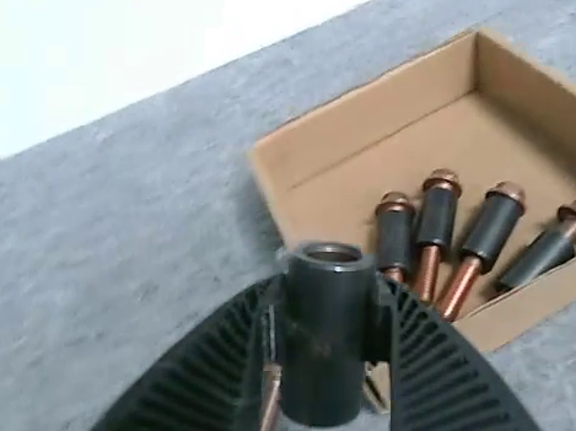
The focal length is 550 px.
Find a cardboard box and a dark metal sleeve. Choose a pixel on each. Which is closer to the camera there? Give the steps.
Cardboard box: at (473, 109), depth ≈ 32.9 cm
Dark metal sleeve: at (550, 251), depth ≈ 23.1 cm
Comparison: 23.1 < 32.9
Answer: dark metal sleeve
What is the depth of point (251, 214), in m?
0.32
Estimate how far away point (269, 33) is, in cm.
46.3
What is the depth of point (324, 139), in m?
0.32
